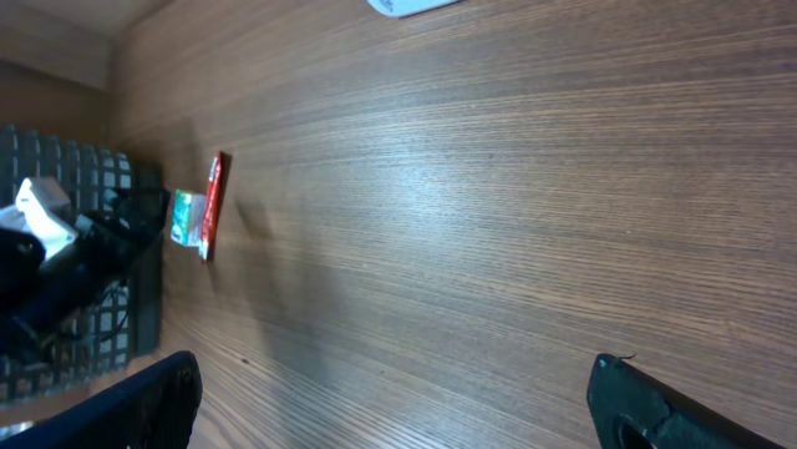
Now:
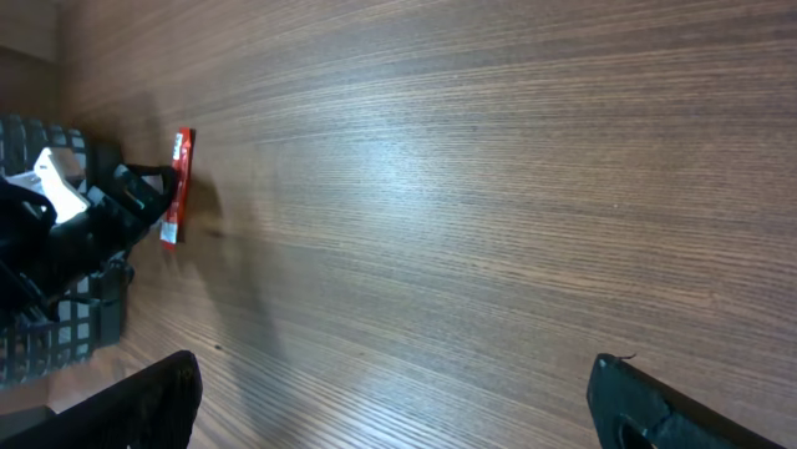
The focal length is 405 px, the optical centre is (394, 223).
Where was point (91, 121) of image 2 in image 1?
[136, 145]
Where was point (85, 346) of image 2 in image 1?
[123, 355]
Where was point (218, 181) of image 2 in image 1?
[249, 202]
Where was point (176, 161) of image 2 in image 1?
[210, 183]
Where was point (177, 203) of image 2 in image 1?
[209, 223]
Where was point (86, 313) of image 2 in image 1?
[125, 324]
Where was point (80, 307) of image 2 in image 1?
[120, 317]
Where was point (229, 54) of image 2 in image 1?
[263, 84]
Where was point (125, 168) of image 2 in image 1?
moved
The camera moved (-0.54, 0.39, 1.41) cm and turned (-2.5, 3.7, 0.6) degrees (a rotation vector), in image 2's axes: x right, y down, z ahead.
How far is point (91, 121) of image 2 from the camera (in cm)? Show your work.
Same point in image 1: (136, 145)
Lens distortion: small
Corrected for the turn = (136, 145) rotated by (2.5, -3.7, -0.6) degrees = (94, 126)
Shift in y = 126 - 121 = 5 px, too small to triangulate
Estimated depth: about 67.6 cm
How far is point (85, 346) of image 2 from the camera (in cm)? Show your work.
Same point in image 1: (123, 355)
Lens distortion: small
Corrected for the turn = (123, 355) rotated by (2.5, -3.7, -0.6) degrees = (89, 344)
Shift in x = 89 - 85 = 4 px, too small to triangulate
Estimated depth: about 57.5 cm
